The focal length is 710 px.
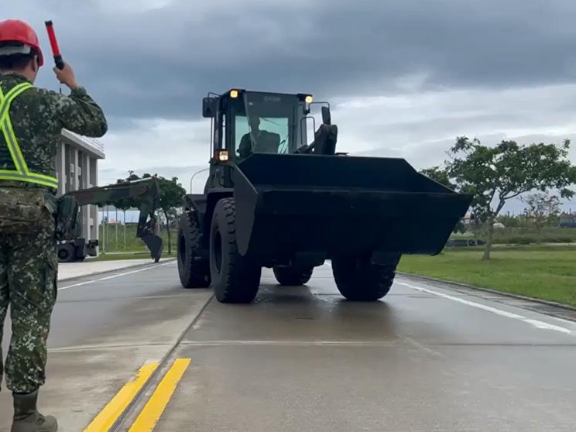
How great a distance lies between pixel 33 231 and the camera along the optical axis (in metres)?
3.58

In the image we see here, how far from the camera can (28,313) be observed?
3639 millimetres

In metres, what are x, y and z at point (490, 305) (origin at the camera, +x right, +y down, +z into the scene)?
(3.13, 1.38, 11.12)

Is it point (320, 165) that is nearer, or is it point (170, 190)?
point (320, 165)

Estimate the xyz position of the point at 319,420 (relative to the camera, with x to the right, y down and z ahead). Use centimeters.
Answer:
(19, 123, 427)

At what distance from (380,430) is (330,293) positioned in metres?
8.98

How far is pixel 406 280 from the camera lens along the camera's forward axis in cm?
1827

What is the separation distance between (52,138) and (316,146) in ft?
22.6

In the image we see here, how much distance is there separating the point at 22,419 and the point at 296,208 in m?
4.91

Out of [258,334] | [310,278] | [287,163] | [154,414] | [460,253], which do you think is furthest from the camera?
[460,253]

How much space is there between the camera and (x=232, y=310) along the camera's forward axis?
9701mm

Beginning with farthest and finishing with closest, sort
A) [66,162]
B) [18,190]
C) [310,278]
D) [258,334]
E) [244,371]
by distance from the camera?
[66,162] → [310,278] → [258,334] → [244,371] → [18,190]

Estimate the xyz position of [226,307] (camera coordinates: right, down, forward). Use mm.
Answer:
(-868, 1293, 9986)

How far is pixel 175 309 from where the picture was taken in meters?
10.1

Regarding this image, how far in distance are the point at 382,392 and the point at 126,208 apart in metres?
43.1

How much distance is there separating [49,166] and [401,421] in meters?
2.52

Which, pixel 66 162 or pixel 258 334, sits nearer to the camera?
pixel 258 334

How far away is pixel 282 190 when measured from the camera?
319 inches

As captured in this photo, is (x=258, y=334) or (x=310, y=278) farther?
(x=310, y=278)

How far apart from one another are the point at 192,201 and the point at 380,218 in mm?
5143

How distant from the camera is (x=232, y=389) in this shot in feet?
16.4

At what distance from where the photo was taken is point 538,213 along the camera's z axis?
183 feet

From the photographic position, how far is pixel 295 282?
591 inches
